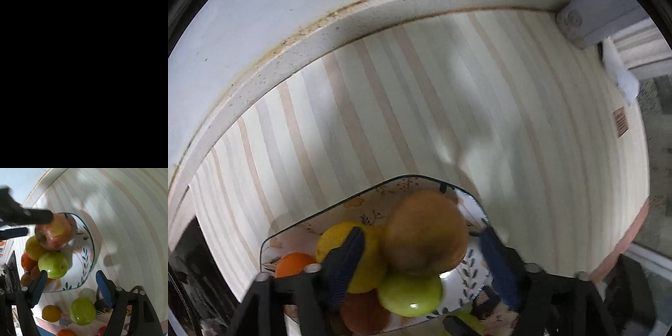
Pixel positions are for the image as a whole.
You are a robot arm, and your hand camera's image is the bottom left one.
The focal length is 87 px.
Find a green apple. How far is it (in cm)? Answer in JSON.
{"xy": [52, 265], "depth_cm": 13.6}
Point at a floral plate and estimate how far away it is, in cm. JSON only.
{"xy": [86, 260], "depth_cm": 14.8}
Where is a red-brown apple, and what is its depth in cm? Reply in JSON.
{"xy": [53, 233], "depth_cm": 11.6}
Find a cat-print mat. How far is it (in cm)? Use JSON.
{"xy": [105, 308], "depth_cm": 13.0}
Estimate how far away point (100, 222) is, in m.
0.142
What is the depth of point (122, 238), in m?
0.120
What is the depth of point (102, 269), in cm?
14.1
